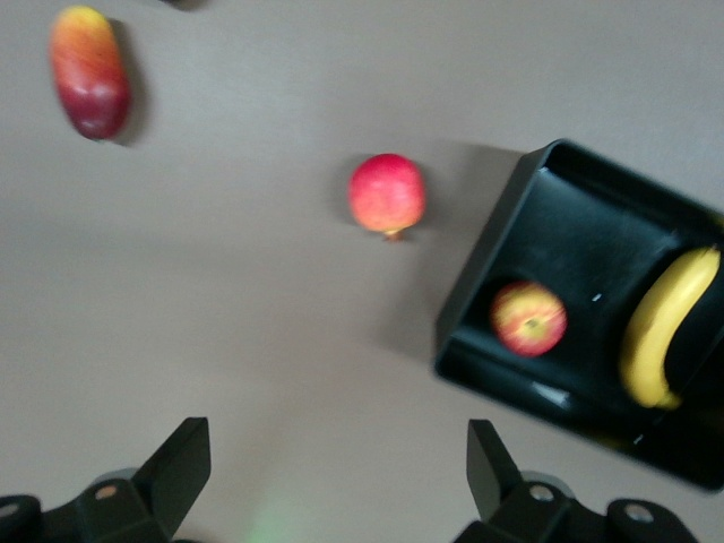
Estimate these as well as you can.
On which side of the banana do the gripper's jaws appear in the photo, left or right?
left
If the gripper's fingertips can travel only 0.7 meters, is the apple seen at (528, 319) within reach? True or false?
true
Would the gripper be described as being to the right of the box seen at (579, 225)? True or false?
false
Is the fruit seen at (88, 74) positioned on the left of my jaws? True or false?
true
Which is it in the photo: is the box seen at (579, 225) up or down from the apple?
up
